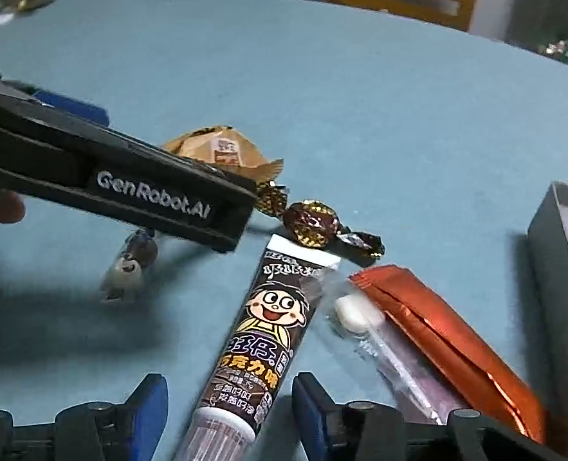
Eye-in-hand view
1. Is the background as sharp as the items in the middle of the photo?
No, the background looks blurrier than the items in the middle.
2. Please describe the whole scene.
Several wrapped sweets and a dark tube with a cartoon face lie on a blue-grey surface. A black bar with white lettering reaches in from the left, and two dark gripper tips show at the bottom. Part of a grey object stands at the right edge.
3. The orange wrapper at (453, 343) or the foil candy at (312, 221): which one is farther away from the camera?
The foil candy, it's more distant.
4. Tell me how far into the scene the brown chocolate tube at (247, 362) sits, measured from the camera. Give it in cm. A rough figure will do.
Roughly 16 cm from the viewpoint.
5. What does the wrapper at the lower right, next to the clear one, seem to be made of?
Shiny plastic or foil
